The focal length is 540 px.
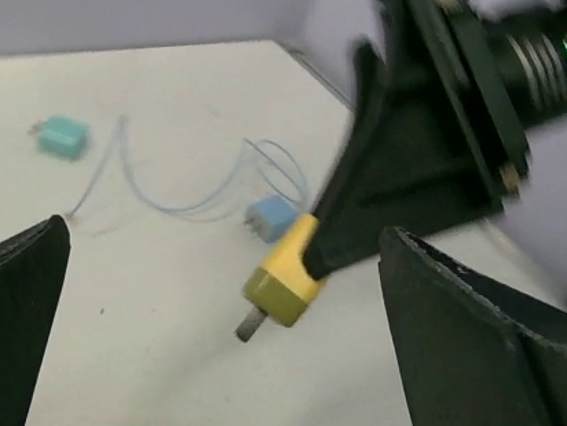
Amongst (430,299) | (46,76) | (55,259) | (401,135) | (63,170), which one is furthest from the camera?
(46,76)

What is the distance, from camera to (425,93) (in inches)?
8.66

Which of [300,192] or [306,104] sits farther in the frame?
[306,104]

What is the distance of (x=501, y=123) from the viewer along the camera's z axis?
218 mm

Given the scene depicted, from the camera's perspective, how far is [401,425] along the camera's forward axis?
1.671 ft

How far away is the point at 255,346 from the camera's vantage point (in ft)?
1.665

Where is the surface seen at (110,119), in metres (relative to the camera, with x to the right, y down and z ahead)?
(-0.215, -0.116, 0.650)

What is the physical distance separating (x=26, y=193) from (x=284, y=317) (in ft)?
1.316

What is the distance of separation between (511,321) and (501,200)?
13.8cm

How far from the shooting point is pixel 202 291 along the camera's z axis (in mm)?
529

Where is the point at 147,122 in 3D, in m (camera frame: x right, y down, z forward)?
(-0.174, -0.116, 0.674)

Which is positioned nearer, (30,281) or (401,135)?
(30,281)

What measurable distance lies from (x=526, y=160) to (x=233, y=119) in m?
0.561

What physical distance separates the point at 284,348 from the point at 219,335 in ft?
0.207

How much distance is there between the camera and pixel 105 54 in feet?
2.433

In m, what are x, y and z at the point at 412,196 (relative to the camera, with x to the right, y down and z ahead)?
(0.052, -0.007, 0.224)

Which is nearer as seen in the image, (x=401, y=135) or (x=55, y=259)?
(x=55, y=259)

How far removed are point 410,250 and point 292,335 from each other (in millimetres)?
421

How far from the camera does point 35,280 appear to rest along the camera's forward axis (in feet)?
0.406

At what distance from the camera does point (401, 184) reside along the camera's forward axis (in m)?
0.221

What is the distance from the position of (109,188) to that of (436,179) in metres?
0.431

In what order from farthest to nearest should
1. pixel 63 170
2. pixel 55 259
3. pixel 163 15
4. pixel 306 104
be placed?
1. pixel 306 104
2. pixel 163 15
3. pixel 63 170
4. pixel 55 259

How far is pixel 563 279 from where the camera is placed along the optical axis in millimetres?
788
